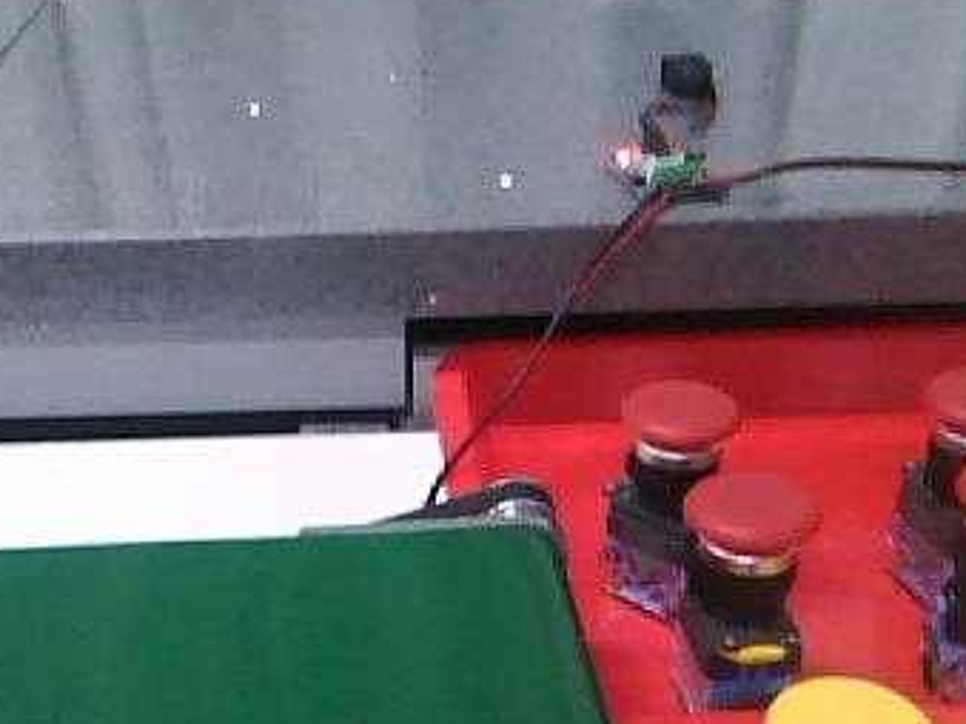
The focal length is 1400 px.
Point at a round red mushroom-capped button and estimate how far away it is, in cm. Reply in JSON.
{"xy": [762, 514], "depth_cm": 40.5}
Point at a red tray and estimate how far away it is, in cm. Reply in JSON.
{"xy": [830, 394], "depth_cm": 60.1}
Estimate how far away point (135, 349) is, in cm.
60.1
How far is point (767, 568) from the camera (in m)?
0.41
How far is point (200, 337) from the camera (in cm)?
58.9
